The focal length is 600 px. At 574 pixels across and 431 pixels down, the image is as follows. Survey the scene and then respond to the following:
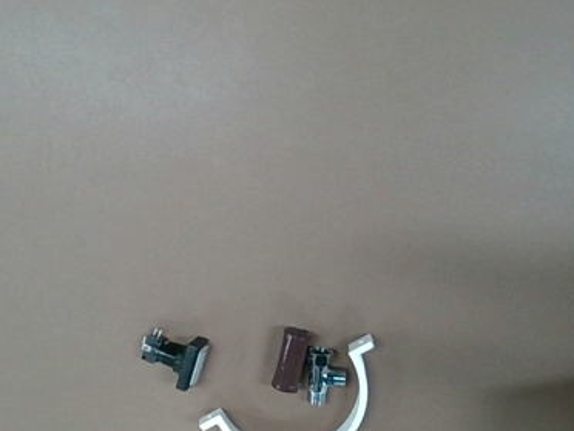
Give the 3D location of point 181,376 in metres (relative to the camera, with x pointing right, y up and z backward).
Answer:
(-0.106, -0.161, -0.585)

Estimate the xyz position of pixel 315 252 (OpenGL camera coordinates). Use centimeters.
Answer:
(2.8, -3.8, -59.9)

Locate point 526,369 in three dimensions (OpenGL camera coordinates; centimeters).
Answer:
(24.3, -15.7, -60.8)

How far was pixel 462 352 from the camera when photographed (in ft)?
1.991

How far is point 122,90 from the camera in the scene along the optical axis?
0.585 m

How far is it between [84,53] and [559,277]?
1.680ft

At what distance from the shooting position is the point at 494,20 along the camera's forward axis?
22.56 inches

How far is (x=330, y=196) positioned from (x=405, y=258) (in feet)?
0.314

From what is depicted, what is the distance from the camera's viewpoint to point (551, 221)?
0.592 meters

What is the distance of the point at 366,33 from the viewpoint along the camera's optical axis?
57.6cm

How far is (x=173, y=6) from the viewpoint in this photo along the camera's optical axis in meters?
0.576

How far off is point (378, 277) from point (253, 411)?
0.193 meters

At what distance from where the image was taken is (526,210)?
0.591m

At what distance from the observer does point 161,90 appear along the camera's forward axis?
58.4 cm

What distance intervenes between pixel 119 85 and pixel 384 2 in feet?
0.859

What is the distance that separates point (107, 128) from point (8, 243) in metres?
0.159

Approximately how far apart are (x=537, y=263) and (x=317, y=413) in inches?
10.52

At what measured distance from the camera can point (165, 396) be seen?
2.026 feet
